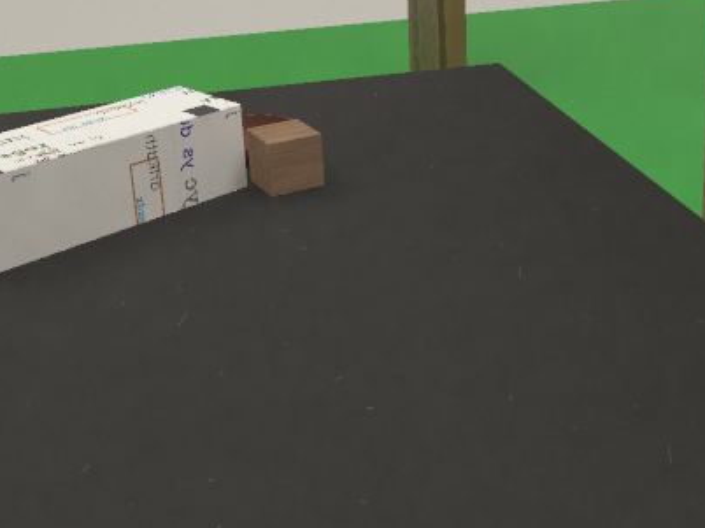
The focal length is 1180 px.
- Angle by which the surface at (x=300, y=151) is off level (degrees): 90
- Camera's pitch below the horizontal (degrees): 24
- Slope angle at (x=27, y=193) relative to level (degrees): 90
